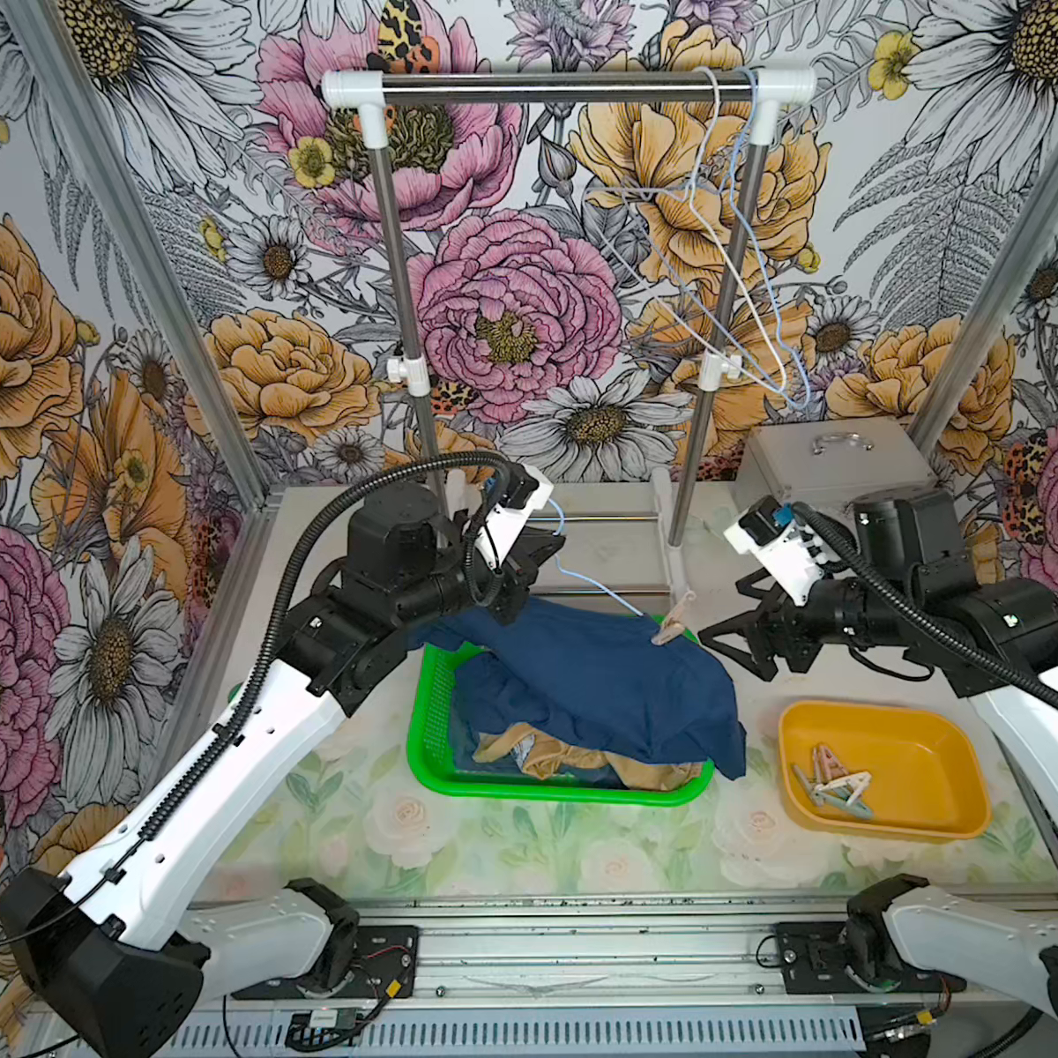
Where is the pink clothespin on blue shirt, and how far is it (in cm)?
(829, 765), 88.7 cm
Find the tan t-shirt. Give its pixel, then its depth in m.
(539, 757), 0.804 m
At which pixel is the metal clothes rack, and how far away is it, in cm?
(371, 89), 59.0 cm
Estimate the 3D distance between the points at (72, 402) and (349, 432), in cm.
44.4
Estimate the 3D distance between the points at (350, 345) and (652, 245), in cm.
48.3
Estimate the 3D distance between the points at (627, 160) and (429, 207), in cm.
26.5
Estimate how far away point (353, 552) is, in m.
0.506
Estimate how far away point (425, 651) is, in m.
0.913
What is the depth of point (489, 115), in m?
0.815
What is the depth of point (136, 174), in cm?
85.6
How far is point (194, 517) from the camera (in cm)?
107.0
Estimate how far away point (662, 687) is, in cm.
75.5
